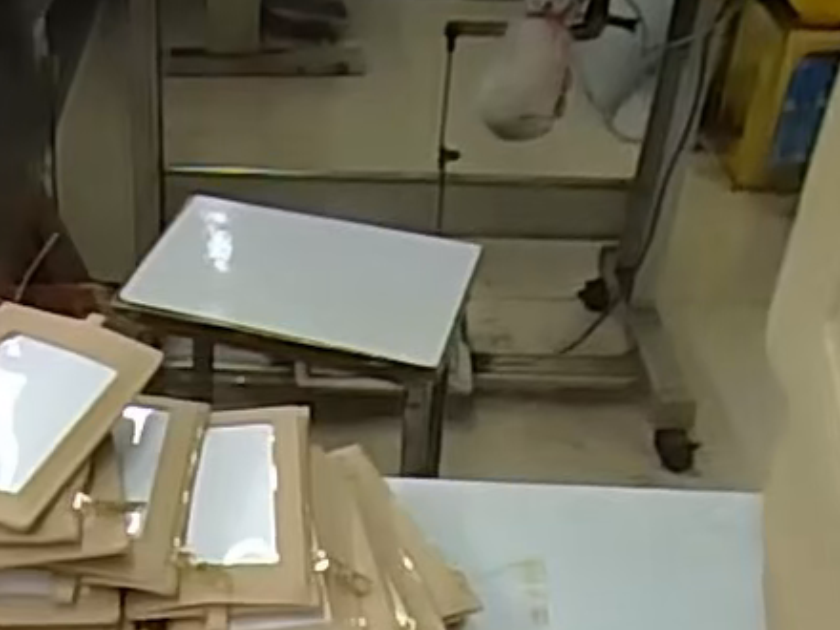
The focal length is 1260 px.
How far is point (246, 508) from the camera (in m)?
0.503
